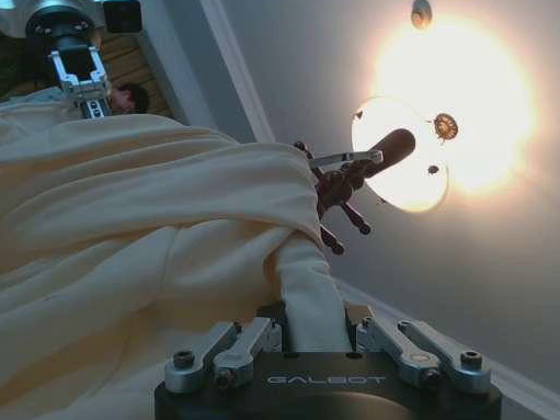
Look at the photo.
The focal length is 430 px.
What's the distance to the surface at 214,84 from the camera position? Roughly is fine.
3.9 metres
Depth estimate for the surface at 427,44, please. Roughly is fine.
1.9 metres
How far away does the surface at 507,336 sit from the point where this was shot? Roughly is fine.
2.4 metres
